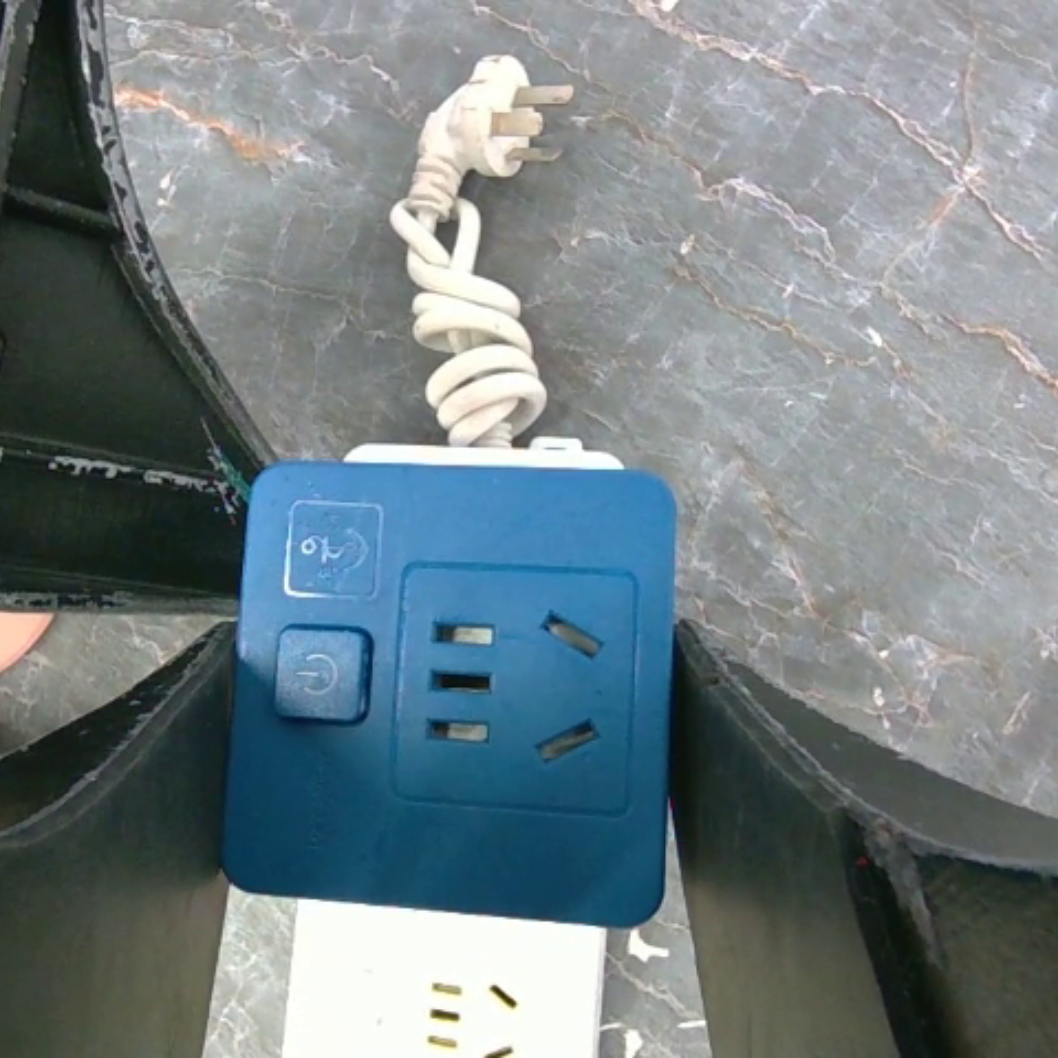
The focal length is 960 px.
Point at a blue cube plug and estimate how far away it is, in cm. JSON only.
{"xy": [455, 605], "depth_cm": 12.7}
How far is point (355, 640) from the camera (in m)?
0.126
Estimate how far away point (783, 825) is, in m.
0.088
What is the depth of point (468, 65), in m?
0.303
